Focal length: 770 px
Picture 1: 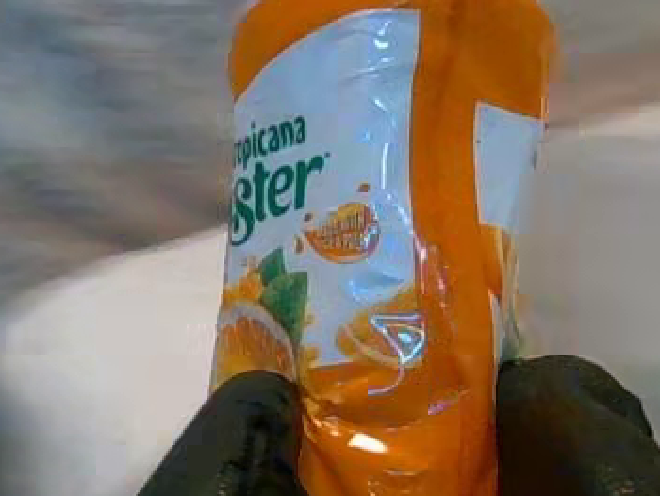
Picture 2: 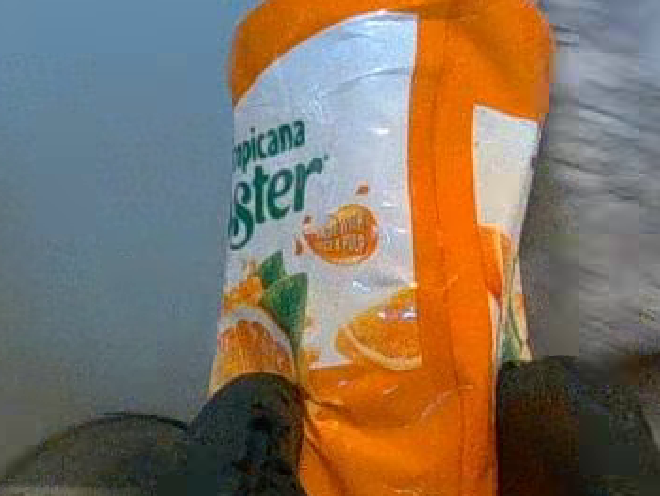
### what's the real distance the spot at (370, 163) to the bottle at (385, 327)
approx. 21 mm

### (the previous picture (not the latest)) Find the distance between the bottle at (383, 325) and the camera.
approx. 95 mm

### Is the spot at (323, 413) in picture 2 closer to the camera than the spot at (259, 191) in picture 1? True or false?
true

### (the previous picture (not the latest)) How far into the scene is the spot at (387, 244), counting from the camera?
approx. 99 mm

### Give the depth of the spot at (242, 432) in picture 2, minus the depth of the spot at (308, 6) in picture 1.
-29 mm

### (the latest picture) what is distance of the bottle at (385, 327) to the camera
approx. 94 mm

